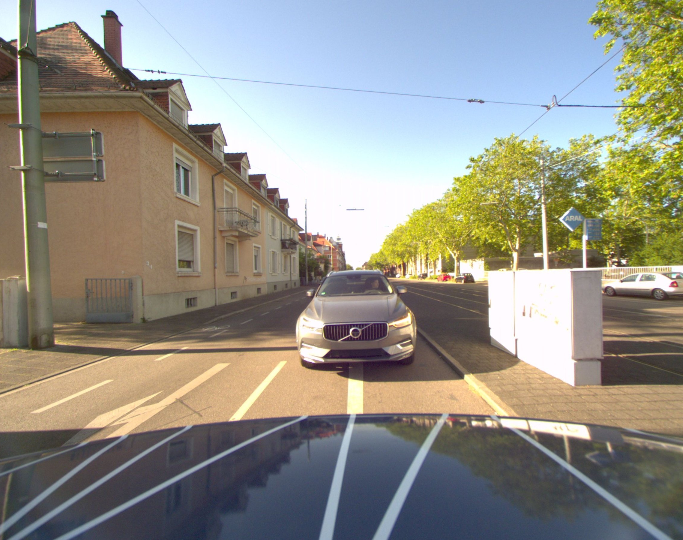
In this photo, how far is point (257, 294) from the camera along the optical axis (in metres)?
20.2

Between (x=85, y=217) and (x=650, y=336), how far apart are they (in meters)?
16.3

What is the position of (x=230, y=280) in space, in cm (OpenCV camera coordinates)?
(-638, 61, 1608)

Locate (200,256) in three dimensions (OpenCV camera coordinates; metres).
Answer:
(-6.58, -0.63, 13.16)

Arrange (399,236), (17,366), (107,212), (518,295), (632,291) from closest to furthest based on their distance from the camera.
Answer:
(518,295)
(17,366)
(107,212)
(632,291)
(399,236)

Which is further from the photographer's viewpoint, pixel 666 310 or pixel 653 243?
pixel 653 243

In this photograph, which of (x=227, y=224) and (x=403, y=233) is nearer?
(x=227, y=224)

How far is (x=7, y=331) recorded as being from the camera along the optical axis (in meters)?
6.07

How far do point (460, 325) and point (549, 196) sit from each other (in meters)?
28.8

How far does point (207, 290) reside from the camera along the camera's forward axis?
13.6m

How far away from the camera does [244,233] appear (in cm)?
1588

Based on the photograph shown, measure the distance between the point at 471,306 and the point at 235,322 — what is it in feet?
32.0

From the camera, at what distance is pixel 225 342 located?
293 inches

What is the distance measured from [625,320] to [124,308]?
15532mm

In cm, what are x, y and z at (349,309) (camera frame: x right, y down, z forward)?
(15, 67, 461)

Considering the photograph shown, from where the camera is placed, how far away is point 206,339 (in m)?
7.86

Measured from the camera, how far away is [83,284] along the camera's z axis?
363 inches

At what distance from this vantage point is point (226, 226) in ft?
53.4

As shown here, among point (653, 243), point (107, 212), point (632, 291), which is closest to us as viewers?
point (107, 212)

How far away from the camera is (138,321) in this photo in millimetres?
9367

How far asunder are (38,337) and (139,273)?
3757 mm

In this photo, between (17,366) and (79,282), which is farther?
(79,282)

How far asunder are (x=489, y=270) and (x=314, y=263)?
2675cm
